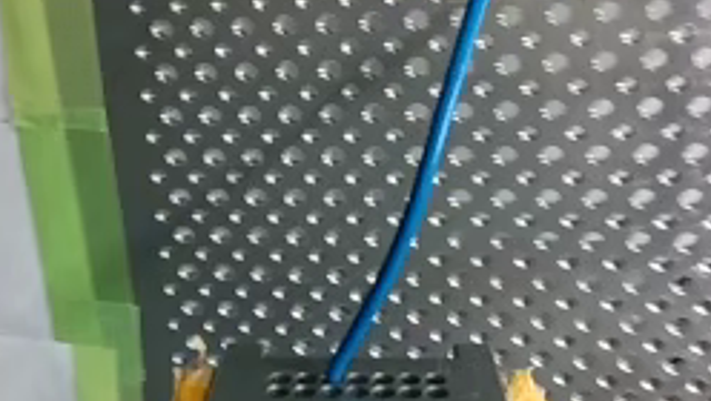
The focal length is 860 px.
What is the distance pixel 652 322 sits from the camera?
400 millimetres

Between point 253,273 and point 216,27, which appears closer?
point 216,27

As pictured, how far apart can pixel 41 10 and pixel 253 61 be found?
10.8cm

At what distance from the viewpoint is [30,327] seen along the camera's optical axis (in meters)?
0.474

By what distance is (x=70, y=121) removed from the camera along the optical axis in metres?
0.435

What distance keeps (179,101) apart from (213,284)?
0.094 meters

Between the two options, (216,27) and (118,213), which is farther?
(118,213)

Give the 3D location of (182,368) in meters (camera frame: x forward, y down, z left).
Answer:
(0.459, 0.091, 0.094)

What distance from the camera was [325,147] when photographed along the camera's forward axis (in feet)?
1.348

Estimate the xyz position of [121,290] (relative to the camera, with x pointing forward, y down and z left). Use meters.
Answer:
(0.455, 0.048, 0.124)

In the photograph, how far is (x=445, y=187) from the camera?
403 millimetres

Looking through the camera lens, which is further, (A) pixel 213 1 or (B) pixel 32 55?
(B) pixel 32 55

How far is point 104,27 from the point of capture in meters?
0.419

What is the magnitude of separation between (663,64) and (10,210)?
0.329m

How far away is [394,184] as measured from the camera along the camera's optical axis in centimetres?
40.9

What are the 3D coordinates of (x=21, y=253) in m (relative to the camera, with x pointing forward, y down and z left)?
(0.462, 0.029, 0.180)

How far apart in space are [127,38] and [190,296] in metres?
0.131

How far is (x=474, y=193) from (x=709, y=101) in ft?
0.346

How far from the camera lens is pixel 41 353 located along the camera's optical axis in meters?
0.478

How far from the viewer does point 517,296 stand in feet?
1.347

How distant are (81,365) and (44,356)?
0.023 metres
